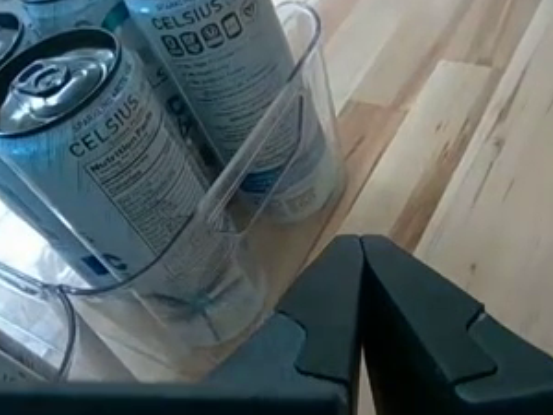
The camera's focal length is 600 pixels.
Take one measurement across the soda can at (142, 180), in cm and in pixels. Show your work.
Physical size ≈ 5.1 cm
Endpoints: (79, 235), (184, 145)
Size in pixels = sqrt((184 - 79)^2 + (235 - 145)^2) = 138 px
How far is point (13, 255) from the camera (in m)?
0.382
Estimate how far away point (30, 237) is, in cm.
38.8
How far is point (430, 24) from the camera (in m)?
0.418
